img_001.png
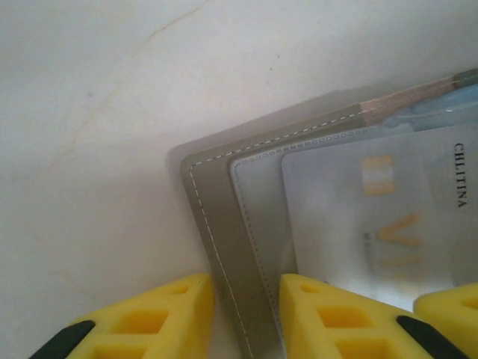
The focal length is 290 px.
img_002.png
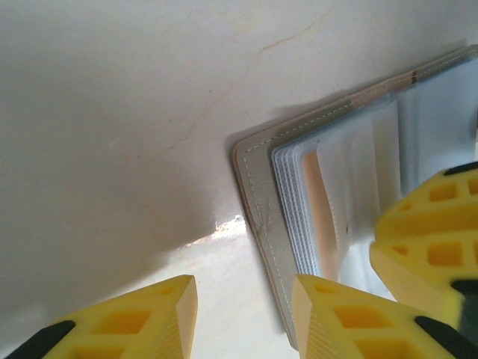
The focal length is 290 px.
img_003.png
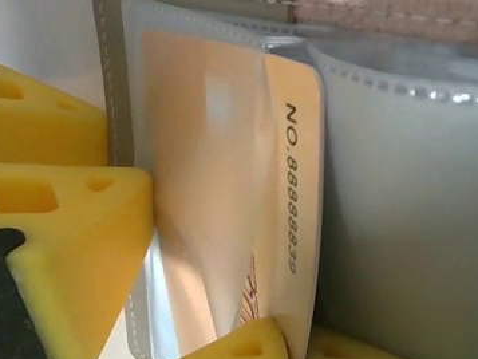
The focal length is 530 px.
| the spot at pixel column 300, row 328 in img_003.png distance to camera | 8.0 centimetres. |
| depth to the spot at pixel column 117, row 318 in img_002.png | 7.0 centimetres. |
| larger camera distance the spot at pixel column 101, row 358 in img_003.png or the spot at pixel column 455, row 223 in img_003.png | The spot at pixel column 101, row 358 in img_003.png. |
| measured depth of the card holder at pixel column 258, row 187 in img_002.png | 11.4 centimetres. |
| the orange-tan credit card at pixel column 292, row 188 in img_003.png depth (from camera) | 7.6 centimetres. |
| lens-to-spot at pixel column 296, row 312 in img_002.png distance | 8.9 centimetres. |
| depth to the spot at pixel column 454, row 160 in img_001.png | 10.0 centimetres. |
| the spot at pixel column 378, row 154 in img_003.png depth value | 6.6 centimetres. |
